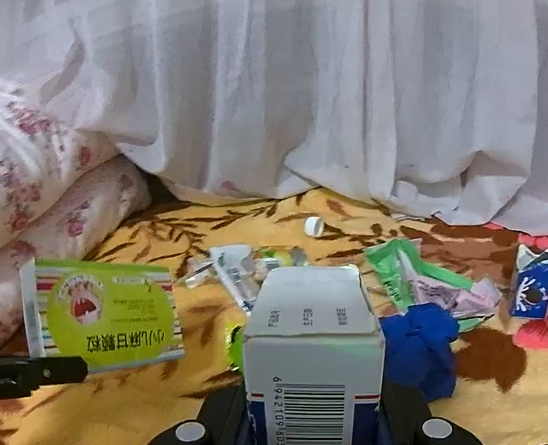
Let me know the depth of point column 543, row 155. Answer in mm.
528
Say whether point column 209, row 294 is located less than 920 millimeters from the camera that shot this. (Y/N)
Y.
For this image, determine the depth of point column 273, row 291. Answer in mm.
103
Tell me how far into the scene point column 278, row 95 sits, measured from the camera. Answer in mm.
619
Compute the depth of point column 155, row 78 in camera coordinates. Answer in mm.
608
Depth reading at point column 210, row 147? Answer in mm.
687
